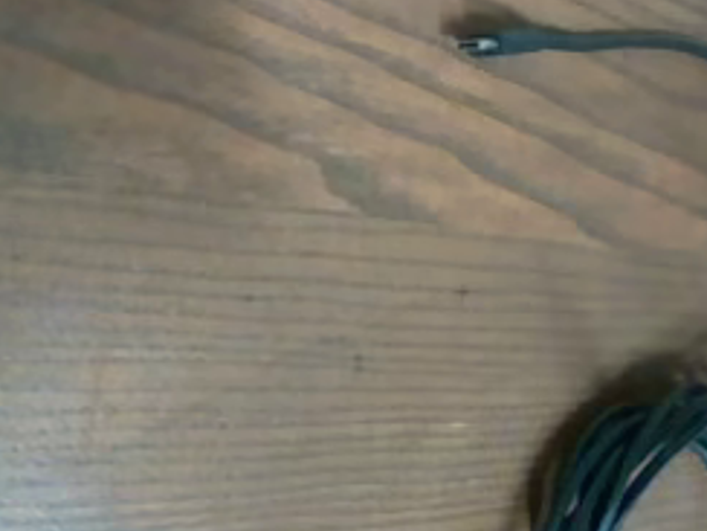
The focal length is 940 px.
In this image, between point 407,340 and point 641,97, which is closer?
point 407,340

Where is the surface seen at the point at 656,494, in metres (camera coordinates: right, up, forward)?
(0.101, -0.076, 0.307)

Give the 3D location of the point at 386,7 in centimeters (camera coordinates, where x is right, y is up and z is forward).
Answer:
(0.9, 6.4, 23.7)

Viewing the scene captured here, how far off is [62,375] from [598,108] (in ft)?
0.584

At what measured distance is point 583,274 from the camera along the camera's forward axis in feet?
0.931

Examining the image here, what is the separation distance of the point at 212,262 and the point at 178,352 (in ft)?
0.069

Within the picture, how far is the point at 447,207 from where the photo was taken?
25.0cm

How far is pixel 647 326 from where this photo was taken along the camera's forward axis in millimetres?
303

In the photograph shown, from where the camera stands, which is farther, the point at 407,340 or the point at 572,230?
the point at 572,230

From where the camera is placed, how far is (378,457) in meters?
0.238

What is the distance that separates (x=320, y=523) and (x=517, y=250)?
0.094 metres

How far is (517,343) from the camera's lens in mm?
267

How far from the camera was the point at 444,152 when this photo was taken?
0.817 feet

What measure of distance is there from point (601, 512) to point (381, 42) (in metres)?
0.146

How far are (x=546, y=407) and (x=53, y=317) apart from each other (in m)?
0.148

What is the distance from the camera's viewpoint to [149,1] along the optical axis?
200 mm

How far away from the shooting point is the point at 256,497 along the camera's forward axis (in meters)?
0.217

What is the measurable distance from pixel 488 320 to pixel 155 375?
99 mm

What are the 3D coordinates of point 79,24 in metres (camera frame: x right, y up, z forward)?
(-0.054, 0.048, 0.192)

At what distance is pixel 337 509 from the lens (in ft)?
0.759
